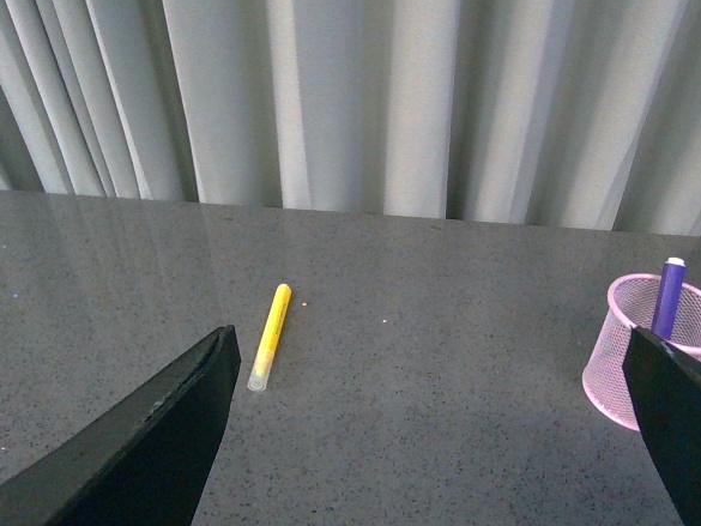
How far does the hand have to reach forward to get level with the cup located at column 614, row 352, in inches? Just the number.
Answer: 8.0
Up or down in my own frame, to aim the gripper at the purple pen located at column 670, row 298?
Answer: down
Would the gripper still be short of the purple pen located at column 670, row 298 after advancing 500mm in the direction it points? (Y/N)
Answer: N
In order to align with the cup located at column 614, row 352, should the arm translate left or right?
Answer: right
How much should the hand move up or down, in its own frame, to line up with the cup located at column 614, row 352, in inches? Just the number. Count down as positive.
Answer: +7.4
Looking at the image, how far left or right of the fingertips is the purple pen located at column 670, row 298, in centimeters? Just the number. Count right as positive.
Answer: +21.9
